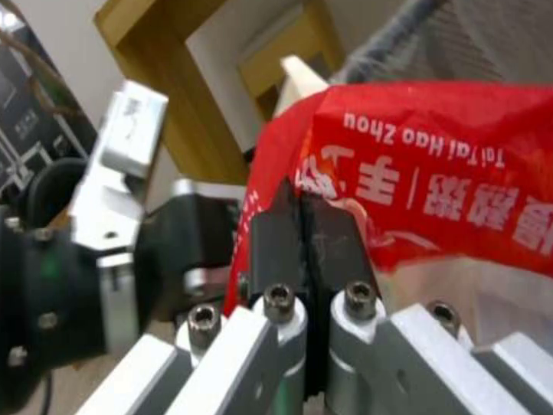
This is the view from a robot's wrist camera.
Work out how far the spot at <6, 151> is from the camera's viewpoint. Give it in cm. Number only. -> 312.7
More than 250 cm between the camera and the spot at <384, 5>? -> No.
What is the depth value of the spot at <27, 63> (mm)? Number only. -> 2655
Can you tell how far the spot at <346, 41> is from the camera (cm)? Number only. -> 149.0
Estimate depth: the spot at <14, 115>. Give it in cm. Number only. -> 293.5
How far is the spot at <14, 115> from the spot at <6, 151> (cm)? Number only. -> 34.5
